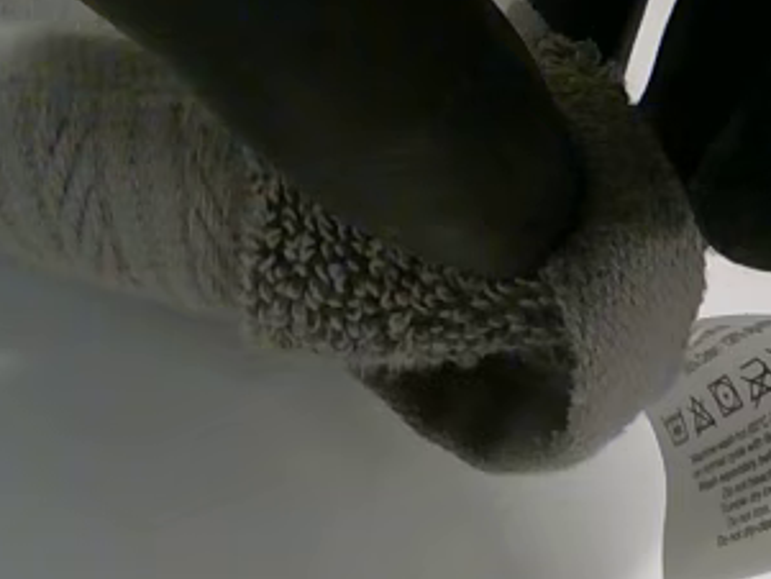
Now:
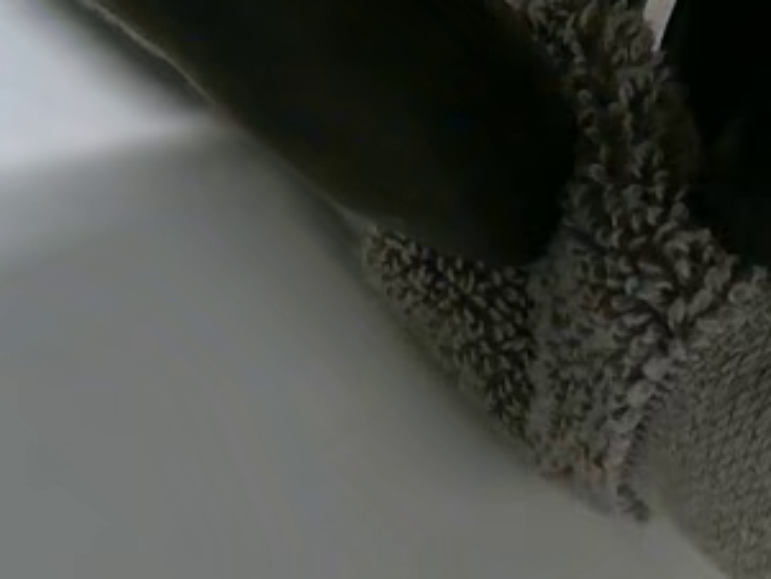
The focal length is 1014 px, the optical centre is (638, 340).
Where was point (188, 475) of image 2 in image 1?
[185, 517]
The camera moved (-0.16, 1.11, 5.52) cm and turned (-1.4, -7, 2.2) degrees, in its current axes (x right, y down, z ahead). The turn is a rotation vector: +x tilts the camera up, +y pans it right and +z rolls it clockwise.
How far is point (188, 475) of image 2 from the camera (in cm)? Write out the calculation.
In image 1: (185, 517)
Lens distortion: small
With the camera's turn undone = (185, 517) rotated by (1.4, 7, -2.2) degrees = (334, 498)
Parallax in x = 334 - 188 = 146 px
Pixels from centre = 334 - 638 = -304 px
Depth = (focal length · move right - pixels from centre · move ahead) / parallax = (1014 · (-0.16) - (-304) · 5.52) / 146 = (-162.24 - (-1678.08)) / 146 = 1515.84 / 146 = 10.4 cm
